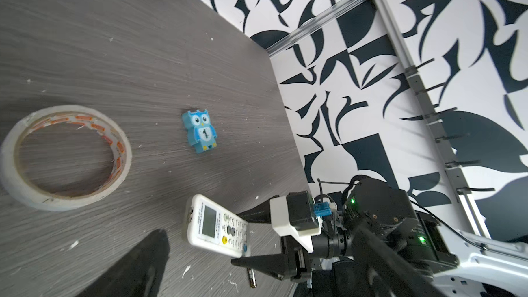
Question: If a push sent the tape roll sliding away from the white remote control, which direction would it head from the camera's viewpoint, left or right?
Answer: Left

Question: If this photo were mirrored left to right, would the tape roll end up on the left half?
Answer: No

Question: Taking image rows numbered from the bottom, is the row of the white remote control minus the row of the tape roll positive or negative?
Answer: Negative

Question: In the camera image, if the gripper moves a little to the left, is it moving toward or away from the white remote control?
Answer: Toward

